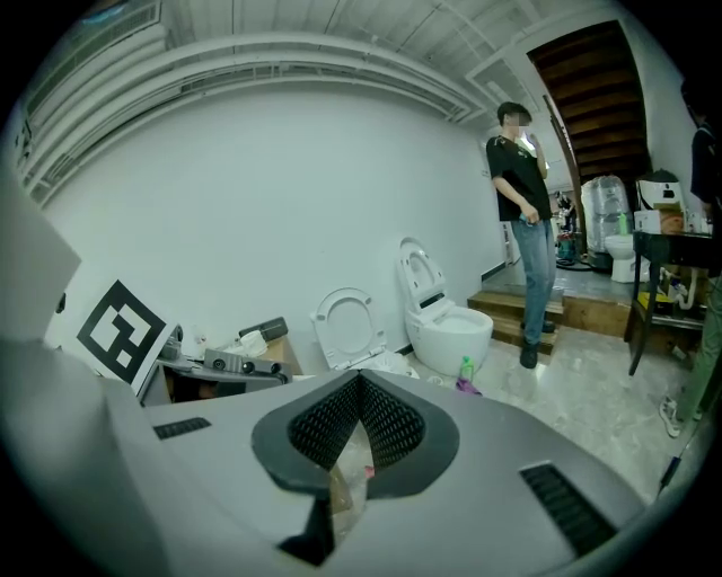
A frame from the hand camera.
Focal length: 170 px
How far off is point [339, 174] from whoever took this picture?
1.089 meters
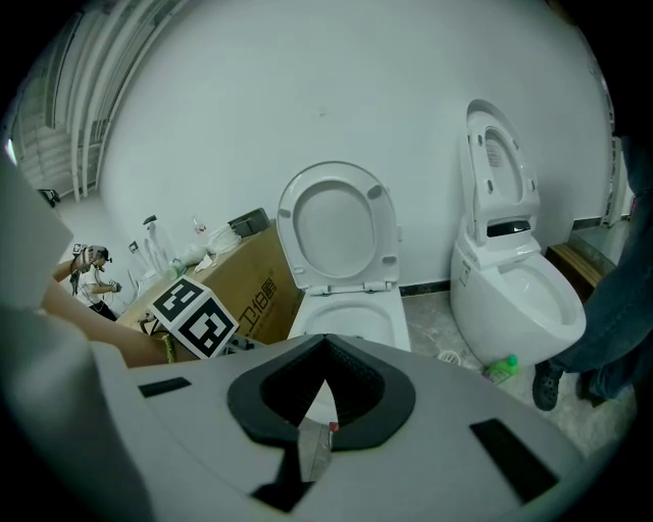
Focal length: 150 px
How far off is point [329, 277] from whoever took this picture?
0.520 meters
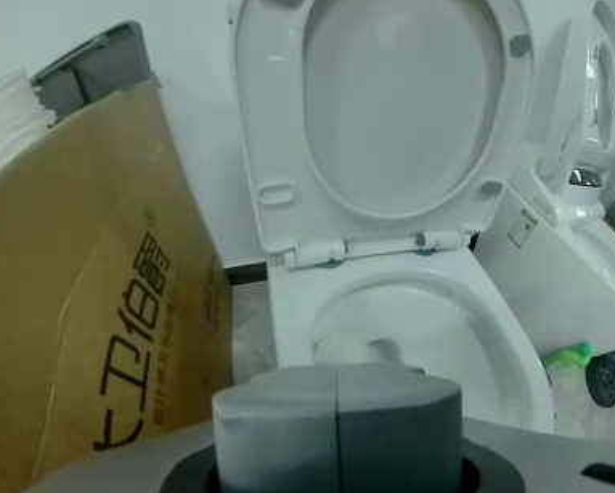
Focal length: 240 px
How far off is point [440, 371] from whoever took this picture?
0.356 meters
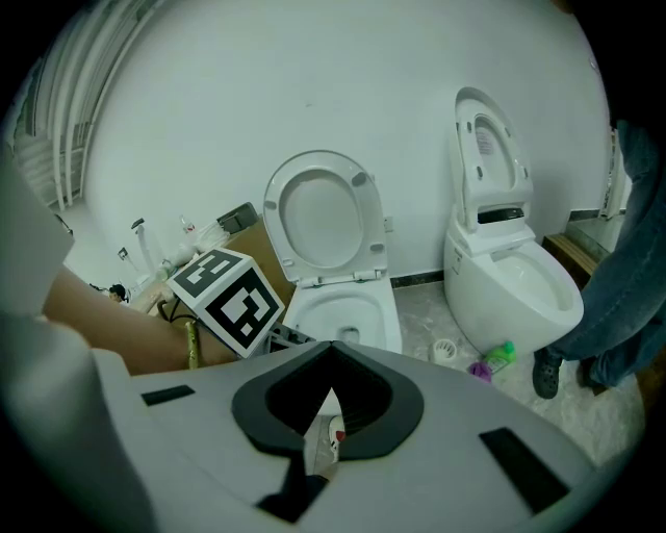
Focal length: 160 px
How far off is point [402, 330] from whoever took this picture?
0.737 meters
